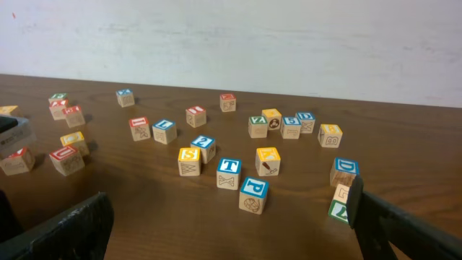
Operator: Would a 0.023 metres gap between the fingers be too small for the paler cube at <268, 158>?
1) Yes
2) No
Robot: 1
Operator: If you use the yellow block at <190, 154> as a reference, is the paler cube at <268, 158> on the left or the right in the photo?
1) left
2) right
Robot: 2
